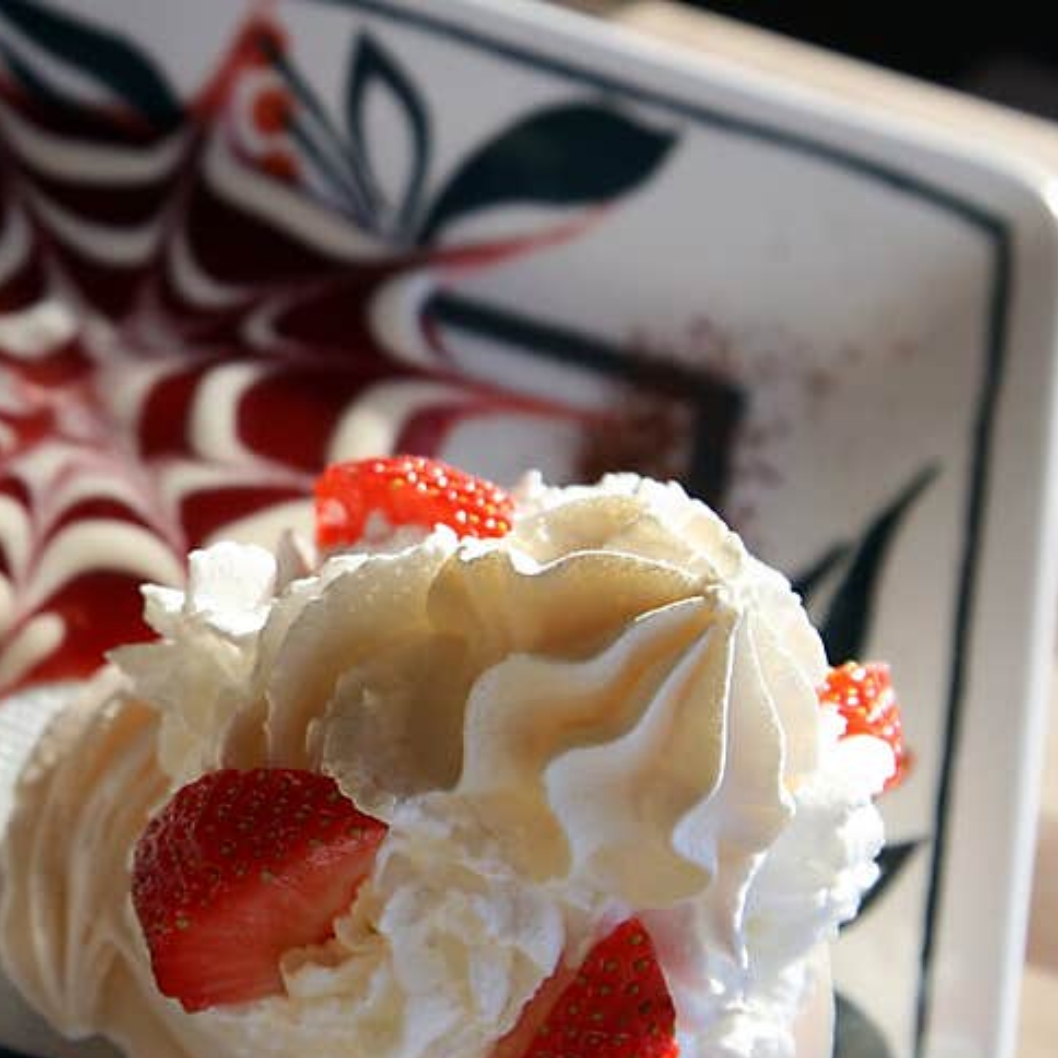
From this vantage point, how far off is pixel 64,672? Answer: 33.5 cm
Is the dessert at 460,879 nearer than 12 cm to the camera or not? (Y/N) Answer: N
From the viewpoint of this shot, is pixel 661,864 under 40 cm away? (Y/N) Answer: Y
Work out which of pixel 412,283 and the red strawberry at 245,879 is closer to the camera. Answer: the red strawberry at 245,879
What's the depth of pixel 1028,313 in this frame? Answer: 34.5 cm
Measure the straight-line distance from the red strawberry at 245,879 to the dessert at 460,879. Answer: 2.0 cm
